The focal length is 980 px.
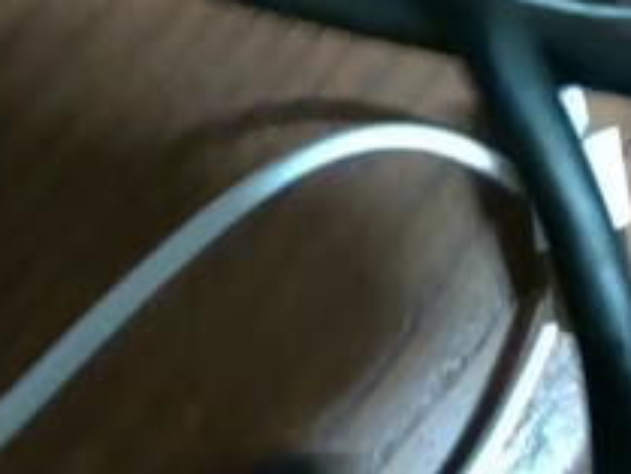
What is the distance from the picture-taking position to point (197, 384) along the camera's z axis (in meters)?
0.127

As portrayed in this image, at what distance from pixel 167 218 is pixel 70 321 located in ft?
0.051

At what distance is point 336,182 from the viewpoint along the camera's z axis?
0.130 m

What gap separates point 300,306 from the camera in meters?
0.129

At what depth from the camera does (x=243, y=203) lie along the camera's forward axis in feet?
0.418

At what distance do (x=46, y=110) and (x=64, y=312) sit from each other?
0.023 m

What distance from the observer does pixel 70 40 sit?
0.123 meters

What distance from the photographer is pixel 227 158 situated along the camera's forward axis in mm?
127

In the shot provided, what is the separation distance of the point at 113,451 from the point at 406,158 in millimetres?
50

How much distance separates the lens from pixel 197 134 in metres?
0.126

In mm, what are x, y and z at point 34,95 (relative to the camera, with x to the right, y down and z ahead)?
(-31, -17, 123)

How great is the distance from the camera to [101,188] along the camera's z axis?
12.4 centimetres

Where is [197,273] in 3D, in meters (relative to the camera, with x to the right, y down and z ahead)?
(-0.013, 0.004, 0.127)

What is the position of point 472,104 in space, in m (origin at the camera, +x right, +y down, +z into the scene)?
(0.021, -0.018, 0.133)

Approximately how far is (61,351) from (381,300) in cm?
3.8

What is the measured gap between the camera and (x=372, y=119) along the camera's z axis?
0.131 metres

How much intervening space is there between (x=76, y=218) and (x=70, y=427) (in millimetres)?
24

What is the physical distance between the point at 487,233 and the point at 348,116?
2.5 cm
